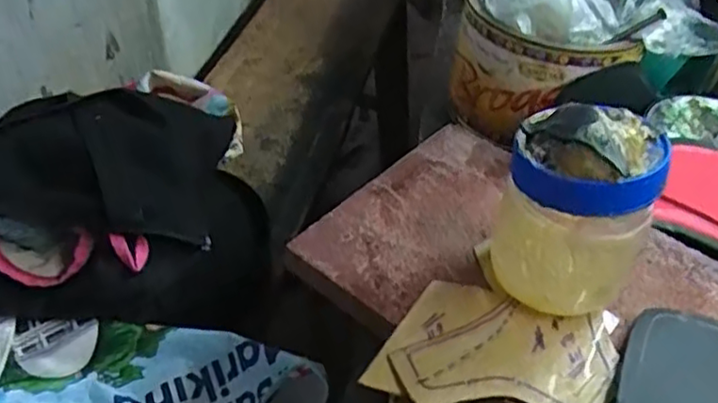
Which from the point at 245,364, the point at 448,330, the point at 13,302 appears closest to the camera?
the point at 448,330

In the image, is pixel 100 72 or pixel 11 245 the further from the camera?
pixel 100 72

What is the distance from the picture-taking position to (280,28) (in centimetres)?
118.3

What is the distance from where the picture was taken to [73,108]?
64.6cm

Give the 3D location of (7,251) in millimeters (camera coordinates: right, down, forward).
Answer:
(-341, 49, 633)

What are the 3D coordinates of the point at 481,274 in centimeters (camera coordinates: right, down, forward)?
(7.3, 4.4, 39.0)

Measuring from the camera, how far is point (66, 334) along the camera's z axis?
601mm

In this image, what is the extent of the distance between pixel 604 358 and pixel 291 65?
0.846 m

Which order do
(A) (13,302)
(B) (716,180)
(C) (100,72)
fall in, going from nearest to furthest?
(B) (716,180) < (A) (13,302) < (C) (100,72)

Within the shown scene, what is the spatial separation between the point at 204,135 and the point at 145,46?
0.409 m

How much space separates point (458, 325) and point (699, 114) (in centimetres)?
29.2

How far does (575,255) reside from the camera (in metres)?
0.326

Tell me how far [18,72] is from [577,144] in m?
0.655

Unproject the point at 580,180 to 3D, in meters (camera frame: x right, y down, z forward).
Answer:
(0.102, -0.010, 0.300)

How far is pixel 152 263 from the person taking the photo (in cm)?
59.7

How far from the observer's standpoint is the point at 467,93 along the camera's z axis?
52.8 centimetres

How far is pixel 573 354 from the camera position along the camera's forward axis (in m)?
0.346

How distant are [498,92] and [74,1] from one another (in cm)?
58.3

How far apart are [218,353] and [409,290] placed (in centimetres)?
26.6

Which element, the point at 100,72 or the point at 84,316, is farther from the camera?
the point at 100,72

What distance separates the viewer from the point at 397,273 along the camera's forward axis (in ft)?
1.261

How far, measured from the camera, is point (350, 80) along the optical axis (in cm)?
101.1

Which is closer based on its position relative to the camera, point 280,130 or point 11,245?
point 11,245
